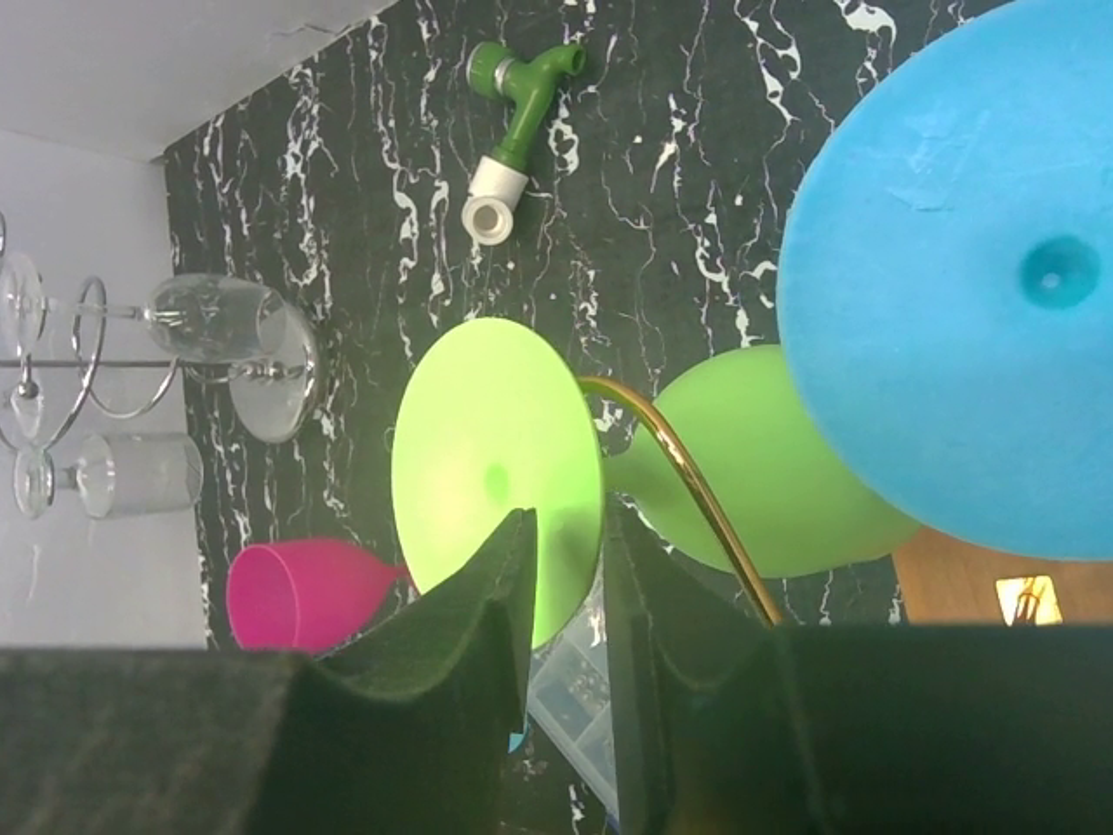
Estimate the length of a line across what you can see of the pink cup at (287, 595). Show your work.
Physical span ≈ 10.9 cm
Edges: (226, 595), (385, 595)
Span in the image = 385 - 226 = 159 px
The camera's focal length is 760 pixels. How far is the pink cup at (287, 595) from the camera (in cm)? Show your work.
Distance = focal length * physical span / span in the image = 760 * 10.9 / 159 = 52.1 cm
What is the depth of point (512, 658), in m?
0.110
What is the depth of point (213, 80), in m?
0.753
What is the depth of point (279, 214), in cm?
75.4
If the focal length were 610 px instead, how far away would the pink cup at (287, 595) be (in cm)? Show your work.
Distance = focal length * physical span / span in the image = 610 * 10.9 / 159 = 41.8 cm
